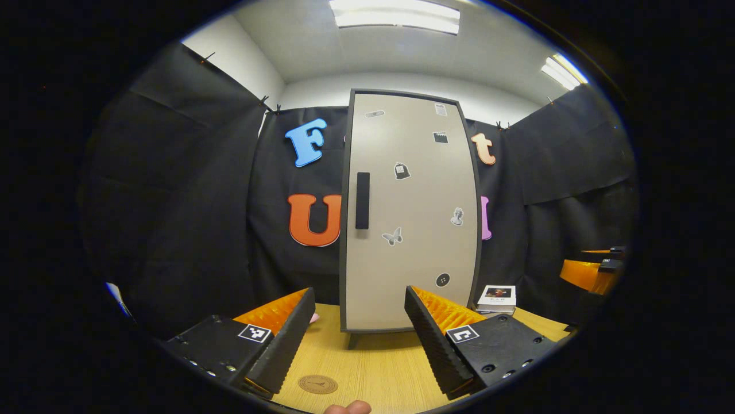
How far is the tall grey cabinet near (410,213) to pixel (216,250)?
0.854 meters.
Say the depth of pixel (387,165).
0.444 meters.
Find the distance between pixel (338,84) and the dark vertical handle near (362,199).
1.509 meters.
